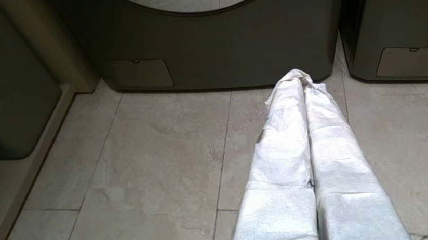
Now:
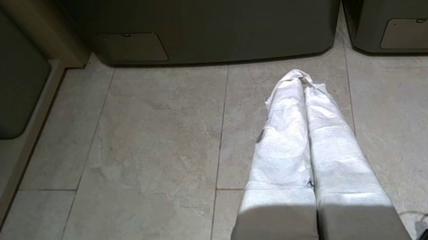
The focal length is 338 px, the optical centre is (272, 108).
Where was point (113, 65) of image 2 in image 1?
[121, 90]
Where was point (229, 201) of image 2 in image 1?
[230, 222]
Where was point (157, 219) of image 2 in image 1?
[158, 239]
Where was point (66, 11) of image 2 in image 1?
[80, 38]
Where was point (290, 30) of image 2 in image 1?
[290, 58]
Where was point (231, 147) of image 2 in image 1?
[233, 170]
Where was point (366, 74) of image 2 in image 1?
[363, 101]
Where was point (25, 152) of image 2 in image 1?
[31, 172]
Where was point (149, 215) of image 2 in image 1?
[150, 236]
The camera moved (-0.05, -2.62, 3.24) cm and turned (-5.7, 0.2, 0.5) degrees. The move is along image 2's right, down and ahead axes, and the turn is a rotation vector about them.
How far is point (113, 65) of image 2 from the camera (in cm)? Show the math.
Match in image 1: (121, 90)
Lens distortion: small
Without the rotation = (121, 90) rotated by (5.7, -0.2, -0.5) degrees = (118, 57)
Parallax in y = 57 - 65 = -8 px, too small to triangulate
Depth by eye ~ 99.9 cm
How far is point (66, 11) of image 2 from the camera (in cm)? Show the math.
Match in image 1: (80, 38)
Lens distortion: small
Without the rotation = (80, 38) rotated by (5.7, -0.2, -0.5) degrees = (73, 4)
Parallax in x = 73 - 66 = 7 px, too small to triangulate
Depth by eye ~ 81.3 cm
